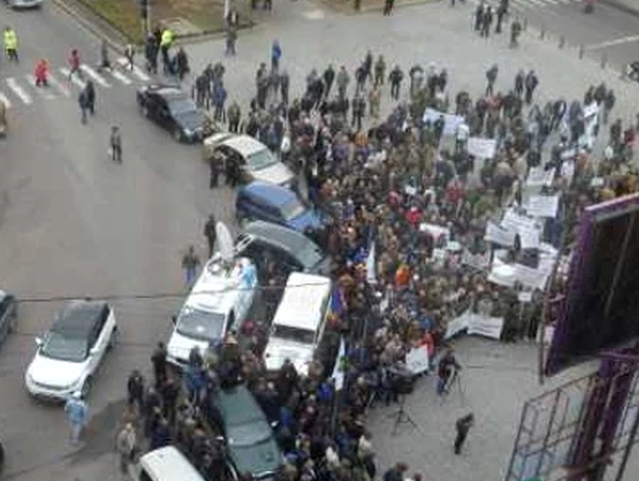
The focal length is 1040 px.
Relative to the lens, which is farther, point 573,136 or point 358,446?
point 573,136

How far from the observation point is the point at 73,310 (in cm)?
2201

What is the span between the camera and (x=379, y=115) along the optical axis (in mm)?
33566

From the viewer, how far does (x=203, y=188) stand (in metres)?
29.0

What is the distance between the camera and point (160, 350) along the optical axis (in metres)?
20.9

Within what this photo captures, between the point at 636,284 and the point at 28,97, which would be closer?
the point at 636,284

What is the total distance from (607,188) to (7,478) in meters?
15.7

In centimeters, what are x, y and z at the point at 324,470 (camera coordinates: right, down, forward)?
(8, 402, 1802)

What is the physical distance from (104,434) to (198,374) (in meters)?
2.18

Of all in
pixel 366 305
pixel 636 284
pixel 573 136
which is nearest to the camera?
pixel 636 284

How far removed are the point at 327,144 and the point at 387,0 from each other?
14.5m

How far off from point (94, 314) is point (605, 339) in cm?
1146

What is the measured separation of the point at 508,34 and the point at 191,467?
2717 centimetres

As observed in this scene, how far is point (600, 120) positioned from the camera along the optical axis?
33.0 meters

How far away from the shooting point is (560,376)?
22.9 metres

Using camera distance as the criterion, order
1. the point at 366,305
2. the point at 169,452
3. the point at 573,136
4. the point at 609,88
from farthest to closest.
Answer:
1. the point at 609,88
2. the point at 573,136
3. the point at 366,305
4. the point at 169,452

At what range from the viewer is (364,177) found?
2697 cm

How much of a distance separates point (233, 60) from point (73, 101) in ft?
20.8

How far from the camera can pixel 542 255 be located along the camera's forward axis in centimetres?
2397

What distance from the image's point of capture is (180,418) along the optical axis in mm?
19464

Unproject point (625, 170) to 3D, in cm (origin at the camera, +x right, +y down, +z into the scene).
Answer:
(807, -183, 2796)

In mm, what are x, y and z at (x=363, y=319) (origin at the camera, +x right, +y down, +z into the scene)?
(946, 1730, 22618)

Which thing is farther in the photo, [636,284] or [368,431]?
[368,431]
